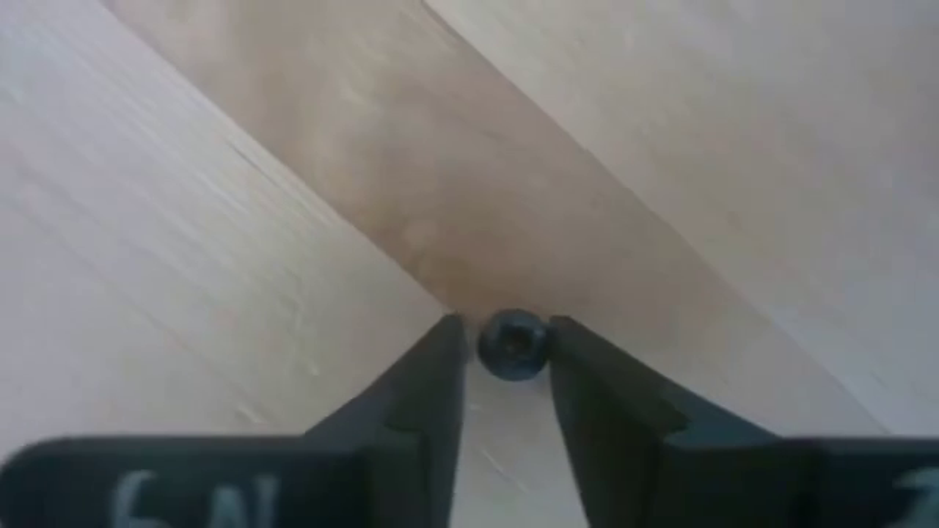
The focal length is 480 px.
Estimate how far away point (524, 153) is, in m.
0.092
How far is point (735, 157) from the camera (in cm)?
9.3
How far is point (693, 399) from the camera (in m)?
0.064
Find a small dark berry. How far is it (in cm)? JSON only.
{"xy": [515, 345], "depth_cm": 9.4}
